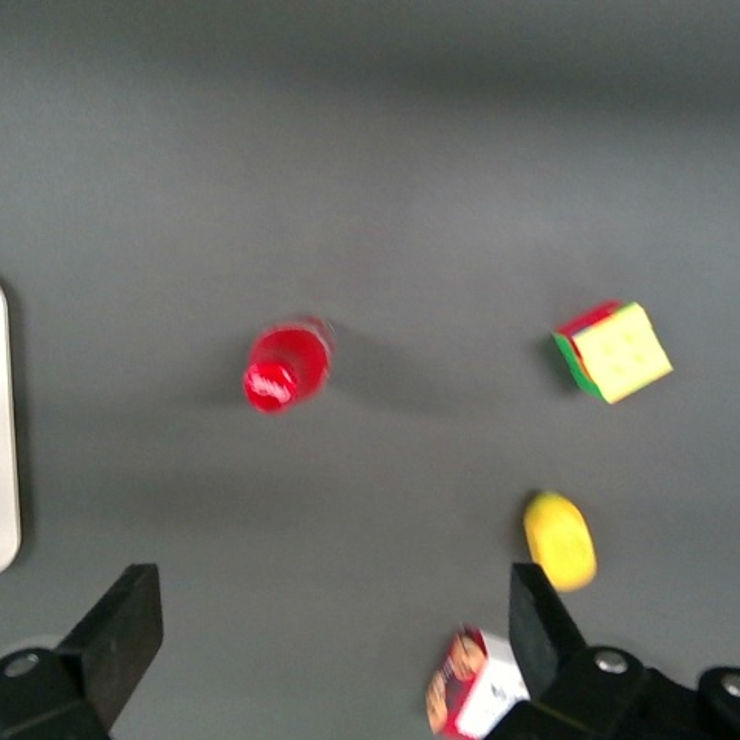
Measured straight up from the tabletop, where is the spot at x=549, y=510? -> 3.2 cm
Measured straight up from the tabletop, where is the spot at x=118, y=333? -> 0.0 cm
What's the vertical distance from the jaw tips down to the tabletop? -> 35.3 cm
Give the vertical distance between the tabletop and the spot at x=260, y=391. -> 18.2 cm
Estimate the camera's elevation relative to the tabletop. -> 49.7 cm
